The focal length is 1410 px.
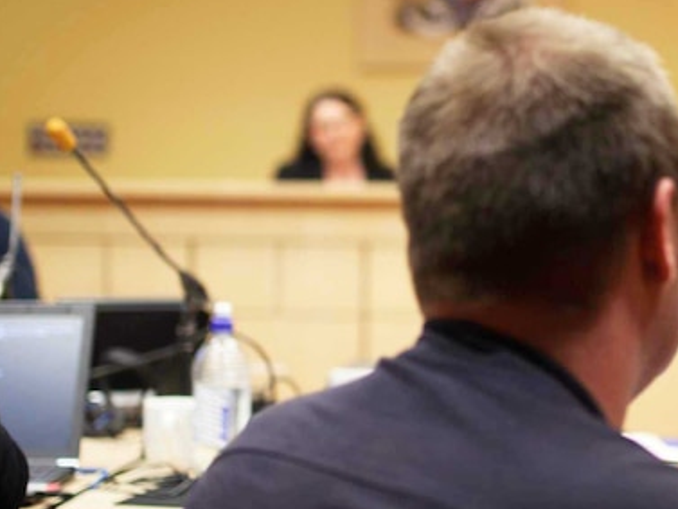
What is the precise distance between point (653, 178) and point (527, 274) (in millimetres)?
86

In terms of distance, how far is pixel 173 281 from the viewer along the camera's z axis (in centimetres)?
404

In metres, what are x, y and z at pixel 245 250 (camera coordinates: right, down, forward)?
(-0.26, -0.01, 3.99)

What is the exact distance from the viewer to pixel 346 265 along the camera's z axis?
3976 millimetres

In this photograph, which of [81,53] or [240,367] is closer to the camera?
[240,367]

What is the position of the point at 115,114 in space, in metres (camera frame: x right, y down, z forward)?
(-0.96, -0.60, 6.08)

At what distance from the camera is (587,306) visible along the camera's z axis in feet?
2.55

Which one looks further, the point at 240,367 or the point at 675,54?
the point at 675,54

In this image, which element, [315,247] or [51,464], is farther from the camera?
[315,247]

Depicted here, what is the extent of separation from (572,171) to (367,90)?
5324mm

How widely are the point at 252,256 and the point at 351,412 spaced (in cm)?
323

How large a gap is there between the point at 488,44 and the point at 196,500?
1.00 feet

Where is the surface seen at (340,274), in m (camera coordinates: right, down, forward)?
(0.01, 0.06, 3.98)

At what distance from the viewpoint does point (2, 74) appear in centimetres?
611

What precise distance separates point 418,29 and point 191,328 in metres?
3.61

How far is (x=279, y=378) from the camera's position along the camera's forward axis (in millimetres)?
2943

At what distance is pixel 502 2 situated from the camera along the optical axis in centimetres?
594

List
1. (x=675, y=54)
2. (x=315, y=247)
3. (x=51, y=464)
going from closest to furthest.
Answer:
(x=51, y=464)
(x=315, y=247)
(x=675, y=54)

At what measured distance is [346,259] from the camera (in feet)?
13.1

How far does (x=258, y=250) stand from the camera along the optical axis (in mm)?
3986

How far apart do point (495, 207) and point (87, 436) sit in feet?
6.21

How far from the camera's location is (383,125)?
6.03 metres

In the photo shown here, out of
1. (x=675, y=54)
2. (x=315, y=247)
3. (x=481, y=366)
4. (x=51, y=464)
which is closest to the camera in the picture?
(x=481, y=366)
